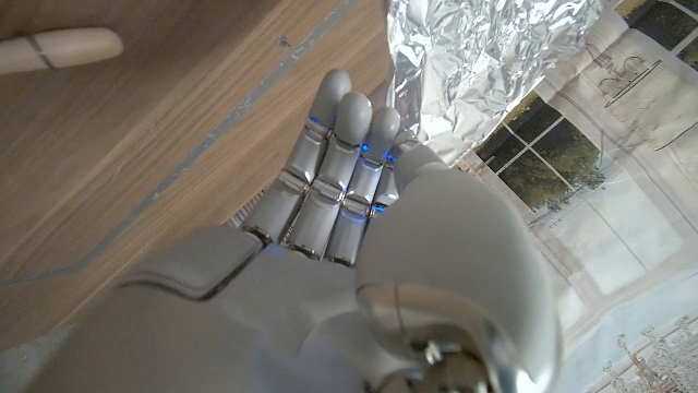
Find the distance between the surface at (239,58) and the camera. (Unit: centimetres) Approx. 24.8 cm
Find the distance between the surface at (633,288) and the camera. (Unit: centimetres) Approx. 43.9 cm
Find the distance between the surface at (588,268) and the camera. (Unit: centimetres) Approx. 43.9 cm
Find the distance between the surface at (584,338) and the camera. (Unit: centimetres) Approx. 45.9 cm
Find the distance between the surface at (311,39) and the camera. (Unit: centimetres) Approx. 29.6 cm
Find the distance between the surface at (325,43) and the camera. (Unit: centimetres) Approx. 31.6 cm
